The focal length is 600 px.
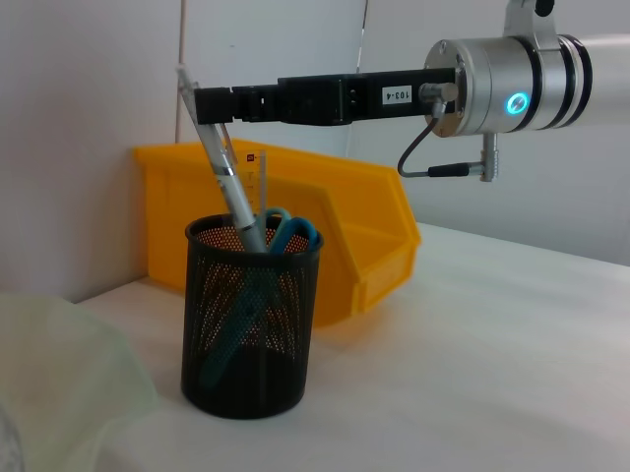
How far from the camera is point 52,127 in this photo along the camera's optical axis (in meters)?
0.43

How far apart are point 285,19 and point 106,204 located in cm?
31.4

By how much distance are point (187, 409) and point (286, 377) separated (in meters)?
0.06

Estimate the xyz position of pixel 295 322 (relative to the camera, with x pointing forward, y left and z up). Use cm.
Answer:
(35.0, 0.7, -4.9)

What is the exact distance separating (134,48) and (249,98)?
20.9 centimetres

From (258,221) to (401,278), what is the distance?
19.6 centimetres

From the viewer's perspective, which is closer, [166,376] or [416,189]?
[166,376]

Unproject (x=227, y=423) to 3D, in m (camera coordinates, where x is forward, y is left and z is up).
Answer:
(0.348, 0.047, -0.107)

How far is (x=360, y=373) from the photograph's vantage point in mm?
421

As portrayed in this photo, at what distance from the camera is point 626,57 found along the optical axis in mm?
332

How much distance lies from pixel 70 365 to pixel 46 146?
0.588 feet

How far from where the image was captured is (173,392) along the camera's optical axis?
37.3cm

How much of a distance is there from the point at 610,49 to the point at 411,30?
54.4 cm

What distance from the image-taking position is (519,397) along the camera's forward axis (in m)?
0.41

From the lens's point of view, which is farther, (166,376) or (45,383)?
(166,376)

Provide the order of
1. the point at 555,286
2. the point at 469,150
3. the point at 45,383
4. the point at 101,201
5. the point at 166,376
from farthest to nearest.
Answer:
the point at 469,150, the point at 555,286, the point at 101,201, the point at 166,376, the point at 45,383

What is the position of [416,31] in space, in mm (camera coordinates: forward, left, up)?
(840, -151, 288)

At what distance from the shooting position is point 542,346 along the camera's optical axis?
49.7 cm

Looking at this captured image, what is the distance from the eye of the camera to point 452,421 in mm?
375

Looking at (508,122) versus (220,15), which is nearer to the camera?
(508,122)

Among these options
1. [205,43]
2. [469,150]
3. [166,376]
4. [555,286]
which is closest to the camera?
[166,376]

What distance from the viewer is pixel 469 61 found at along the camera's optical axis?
31.3 cm

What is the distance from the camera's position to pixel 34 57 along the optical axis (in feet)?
1.34
